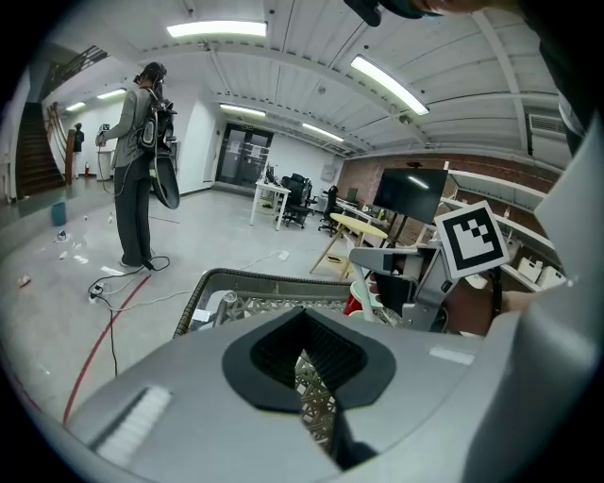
Input: What's the distance to point (296, 165) from the camera position?
Output: 4.81 m.
Input: Point (426, 212): less than 2.2 m from camera? Reply YES or NO.
Output: YES.
Input: Of point (187, 226) and point (359, 111), which has the smaller depth?
Output: Point (187, 226).
Input: If I'm looking through this camera, how far away is point (338, 143)?
Output: 4.26 m.
Input: Now find how far point (187, 226) is from point (338, 143).
Output: 4.95 m.
